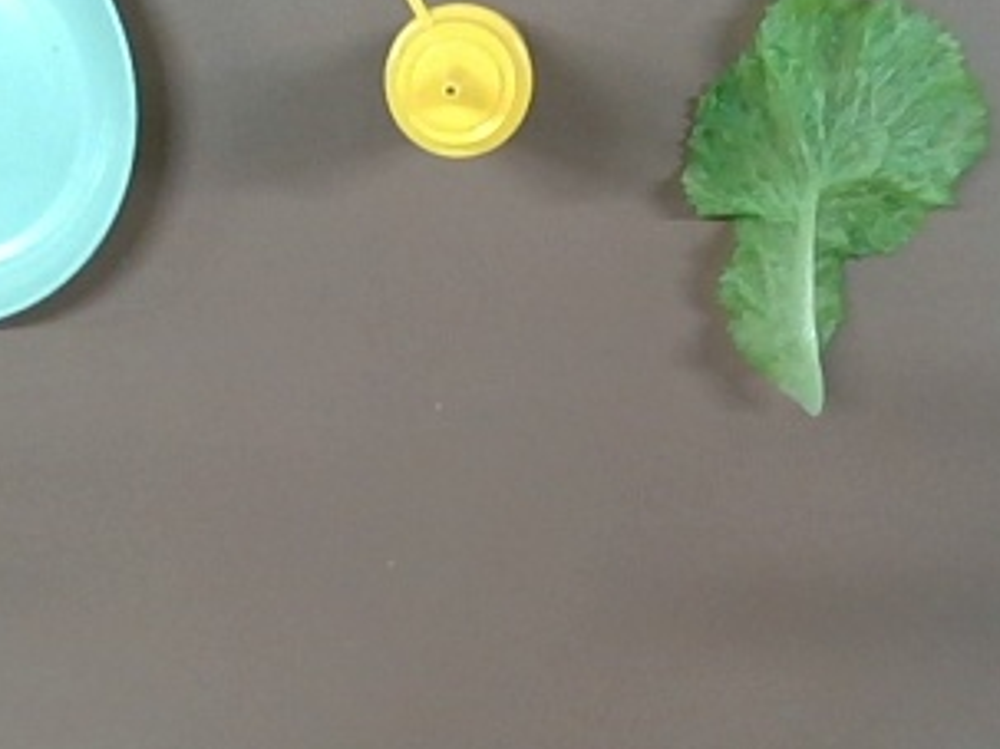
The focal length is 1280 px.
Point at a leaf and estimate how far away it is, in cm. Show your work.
Location: (846, 127)
Opposite edges: (726, 307), (914, 12)
Size in the image = sqrt((914 - 726)**2 + (307 - 12)**2) = 350 px
Physical size ~ 14.0 cm
Distance from the camera = focal length * physical size / size in the image = 1280 * 14.0 / 350 = 51.2 cm
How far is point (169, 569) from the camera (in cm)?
63.1
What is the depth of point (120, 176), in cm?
55.0
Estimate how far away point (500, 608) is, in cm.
63.0
